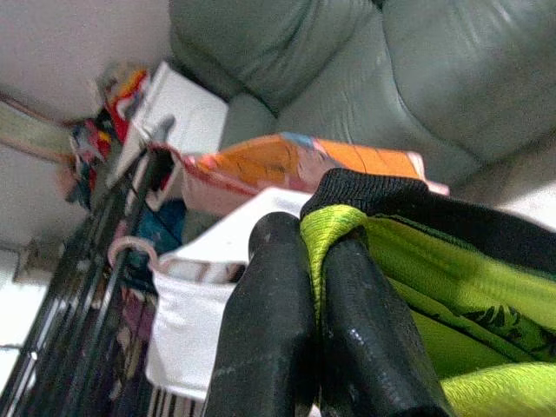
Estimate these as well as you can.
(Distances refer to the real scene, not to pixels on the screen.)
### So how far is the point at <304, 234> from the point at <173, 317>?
56.6 centimetres

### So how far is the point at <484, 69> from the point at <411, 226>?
70.9 centimetres

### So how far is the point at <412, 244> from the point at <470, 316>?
3.5 centimetres

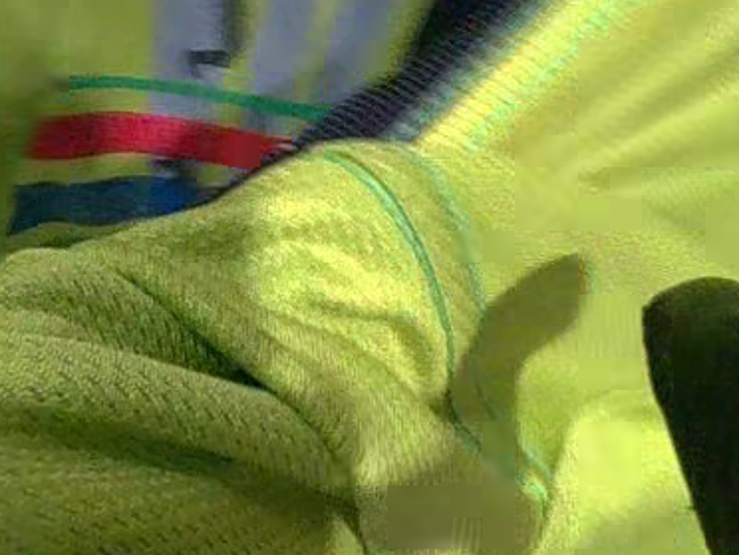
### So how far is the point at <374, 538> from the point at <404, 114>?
6.6 centimetres

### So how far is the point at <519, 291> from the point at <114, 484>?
7.9 centimetres

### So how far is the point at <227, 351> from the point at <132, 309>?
1.3 centimetres

